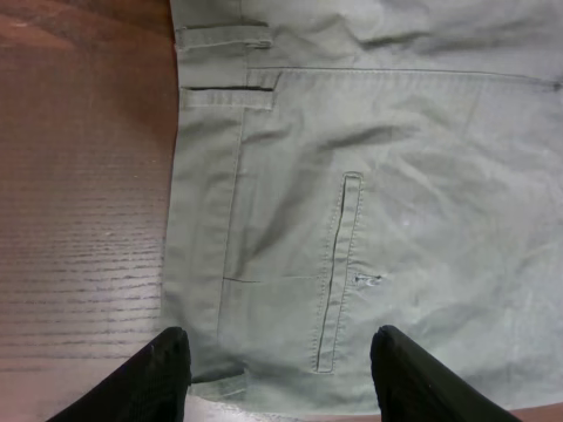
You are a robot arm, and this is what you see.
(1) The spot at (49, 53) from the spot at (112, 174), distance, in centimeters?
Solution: Straight line: 6.7 cm.
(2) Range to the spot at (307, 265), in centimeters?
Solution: I'd say 25.2 cm.
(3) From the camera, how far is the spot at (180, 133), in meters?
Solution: Somewhere near 0.215 m.
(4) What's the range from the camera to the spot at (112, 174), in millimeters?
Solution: Depth: 210 mm.
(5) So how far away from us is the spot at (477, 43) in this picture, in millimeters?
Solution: Depth: 251 mm.
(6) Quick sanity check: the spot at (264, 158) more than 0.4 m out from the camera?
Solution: No
